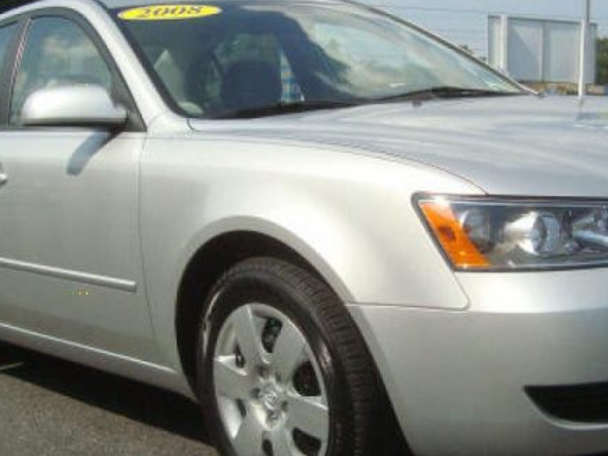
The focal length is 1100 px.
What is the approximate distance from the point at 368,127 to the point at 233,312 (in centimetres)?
64

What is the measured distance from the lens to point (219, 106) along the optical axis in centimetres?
352

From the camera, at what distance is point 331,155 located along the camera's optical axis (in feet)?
9.24

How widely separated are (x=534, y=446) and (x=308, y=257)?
2.34 feet

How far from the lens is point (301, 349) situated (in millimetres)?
2799

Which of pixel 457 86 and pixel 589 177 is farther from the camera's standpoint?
pixel 457 86

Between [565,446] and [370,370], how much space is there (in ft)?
1.61

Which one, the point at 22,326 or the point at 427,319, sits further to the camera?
the point at 22,326

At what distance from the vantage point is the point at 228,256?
10.2 ft

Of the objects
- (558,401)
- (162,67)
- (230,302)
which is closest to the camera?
(558,401)

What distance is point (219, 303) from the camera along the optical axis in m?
3.05

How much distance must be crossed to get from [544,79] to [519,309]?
98.7 ft

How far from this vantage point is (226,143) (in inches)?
124

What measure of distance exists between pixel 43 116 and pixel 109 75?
367mm

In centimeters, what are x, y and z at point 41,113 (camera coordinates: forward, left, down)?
(347, 82, -36)

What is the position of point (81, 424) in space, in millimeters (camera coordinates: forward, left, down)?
(4038, 808, 715)

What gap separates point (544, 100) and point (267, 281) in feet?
4.65

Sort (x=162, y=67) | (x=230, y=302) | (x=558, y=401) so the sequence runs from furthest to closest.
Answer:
(x=162, y=67) > (x=230, y=302) > (x=558, y=401)

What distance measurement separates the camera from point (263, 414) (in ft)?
9.75

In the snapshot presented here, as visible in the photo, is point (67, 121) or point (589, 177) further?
point (67, 121)

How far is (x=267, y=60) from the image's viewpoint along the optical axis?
3.75 metres

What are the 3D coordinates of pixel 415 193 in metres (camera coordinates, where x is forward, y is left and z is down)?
(2.57, -0.26, -0.08)

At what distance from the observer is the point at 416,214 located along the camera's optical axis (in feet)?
8.37
